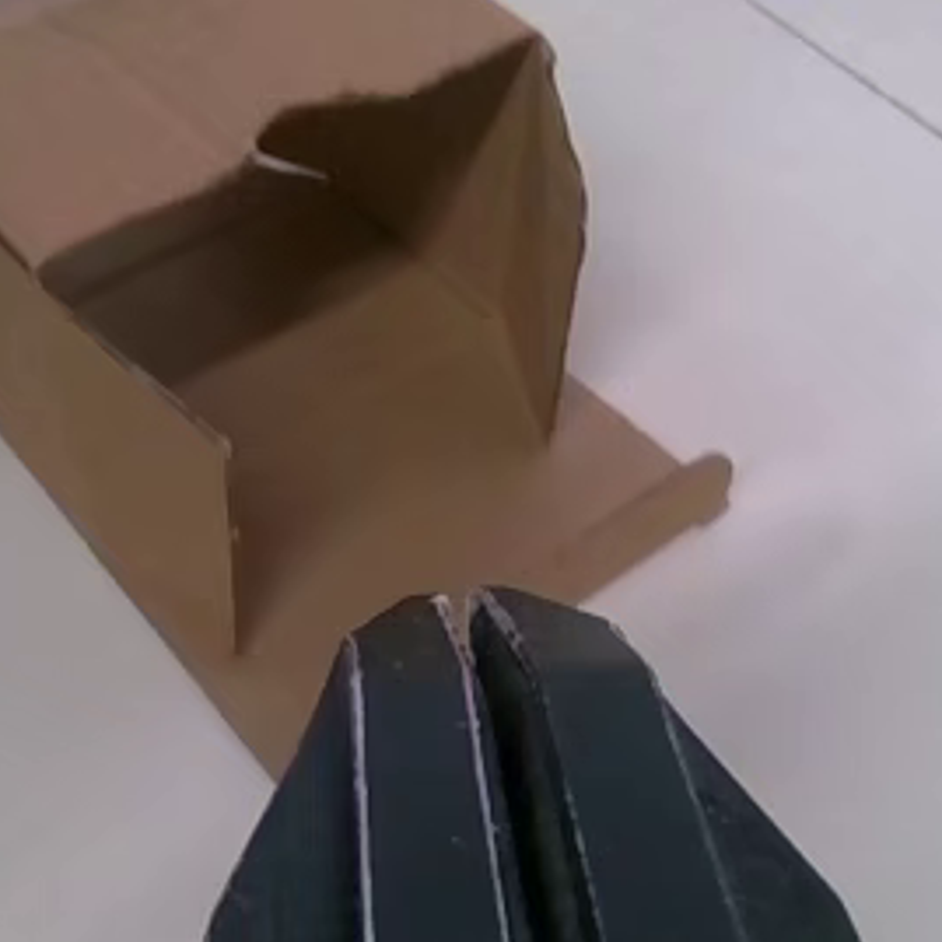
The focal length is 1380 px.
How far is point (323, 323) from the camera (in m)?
0.295
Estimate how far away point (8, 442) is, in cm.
28.2
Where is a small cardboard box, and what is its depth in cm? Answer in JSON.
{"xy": [278, 89], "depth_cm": 24.4}
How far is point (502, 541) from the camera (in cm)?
26.1
